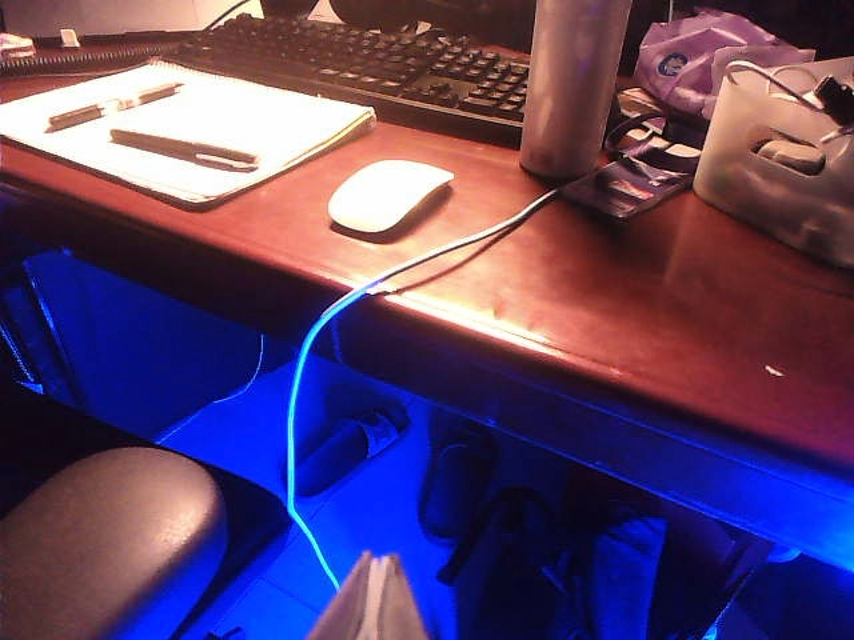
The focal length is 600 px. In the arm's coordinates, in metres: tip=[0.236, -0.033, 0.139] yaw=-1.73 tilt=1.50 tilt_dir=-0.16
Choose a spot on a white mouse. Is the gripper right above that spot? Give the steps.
White mouse: pixel (391, 195)
Spot straight below the gripper: below the image
Offset right in the image: about -0.028 m
Offset up in the image: about 0.346 m
Image right, in the arm's axes = (cos(yaw), sin(yaw)) = (cos(-1.73), sin(-1.73)) = (-0.159, -0.987)
Image up, in the arm's axes = (-sin(yaw), cos(yaw)) = (0.987, -0.159)
Move = offset right * image right + offset up * image up = -0.028 * (-0.159, -0.987) + 0.346 * (0.987, -0.159) = (0.346, -0.027) m
Goal = tip + move = (0.236, -0.033) + (0.346, -0.027) = (0.582, -0.060) m
Length of the move = sqrt(0.346^2 + (-0.027)^2) = 0.347 m
Lined up (within 0.02 m)? 0.347 >= 0.02, so no
